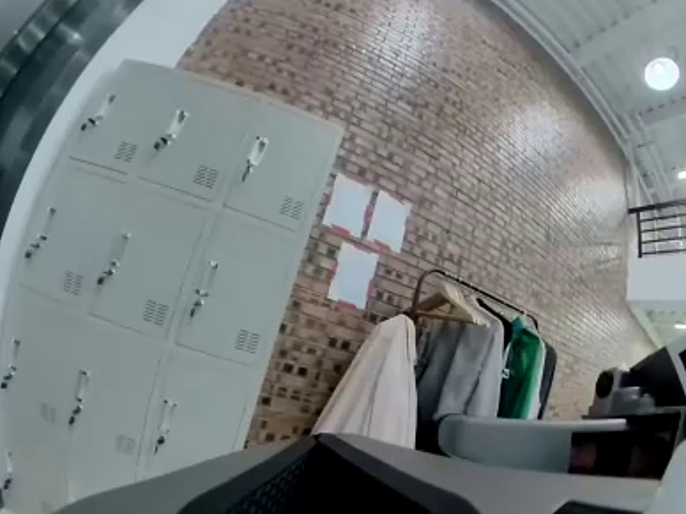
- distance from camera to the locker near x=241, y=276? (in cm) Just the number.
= 78.7
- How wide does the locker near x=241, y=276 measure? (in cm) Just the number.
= 29.0
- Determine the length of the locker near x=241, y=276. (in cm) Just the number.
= 41.8
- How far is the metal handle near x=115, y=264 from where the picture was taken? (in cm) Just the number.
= 67.6
